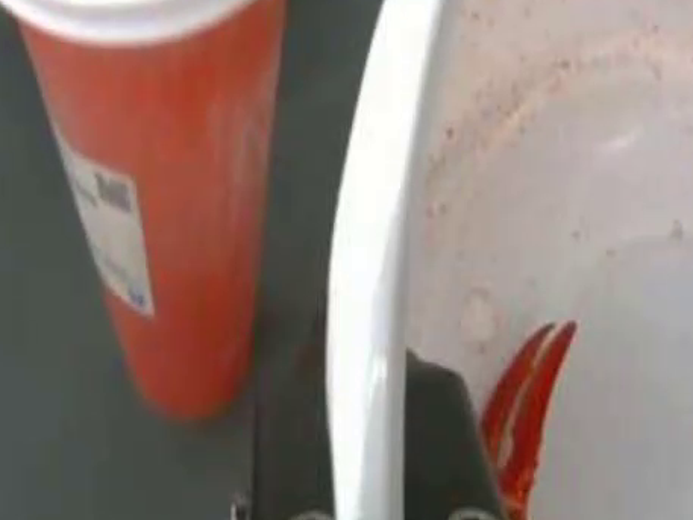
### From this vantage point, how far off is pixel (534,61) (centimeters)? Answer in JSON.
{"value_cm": 16.8}

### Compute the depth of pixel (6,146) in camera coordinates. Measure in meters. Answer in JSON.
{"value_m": 0.377}

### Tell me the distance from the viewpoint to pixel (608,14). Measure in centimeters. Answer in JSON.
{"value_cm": 17.3}

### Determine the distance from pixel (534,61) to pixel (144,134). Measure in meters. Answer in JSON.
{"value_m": 0.100}

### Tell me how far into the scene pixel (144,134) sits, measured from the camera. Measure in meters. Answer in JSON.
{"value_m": 0.199}

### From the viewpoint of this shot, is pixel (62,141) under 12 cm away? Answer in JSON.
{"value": false}

